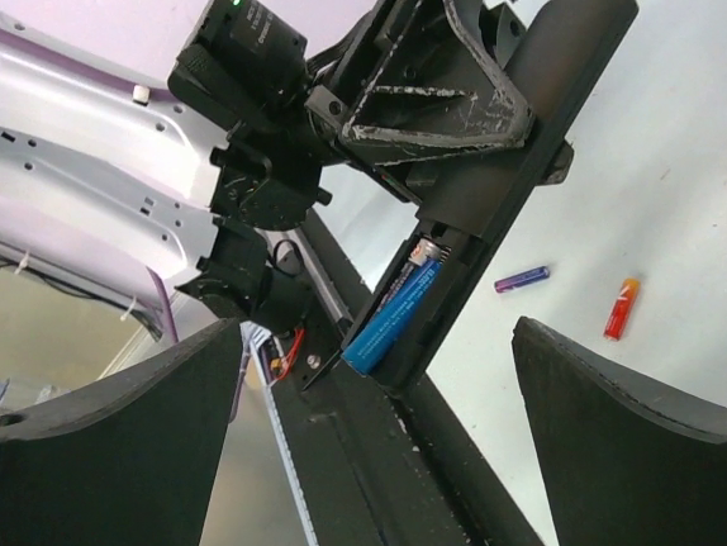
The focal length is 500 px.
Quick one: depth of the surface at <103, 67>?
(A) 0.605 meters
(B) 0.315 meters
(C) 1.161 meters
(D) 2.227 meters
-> B
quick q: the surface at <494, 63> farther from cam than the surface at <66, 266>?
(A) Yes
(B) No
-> B
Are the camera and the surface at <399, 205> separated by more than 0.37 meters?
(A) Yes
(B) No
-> A
